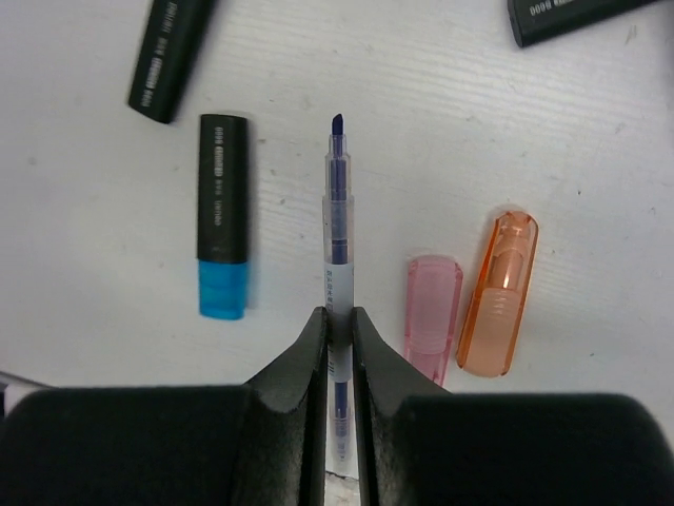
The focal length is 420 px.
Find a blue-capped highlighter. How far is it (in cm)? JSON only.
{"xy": [223, 136], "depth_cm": 19.7}
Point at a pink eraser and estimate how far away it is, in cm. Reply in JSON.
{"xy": [434, 274], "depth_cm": 20.2}
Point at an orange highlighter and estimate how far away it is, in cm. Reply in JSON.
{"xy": [490, 331], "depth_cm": 20.6}
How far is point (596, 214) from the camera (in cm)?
19.4
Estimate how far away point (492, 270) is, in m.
0.199
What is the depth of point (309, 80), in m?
0.197
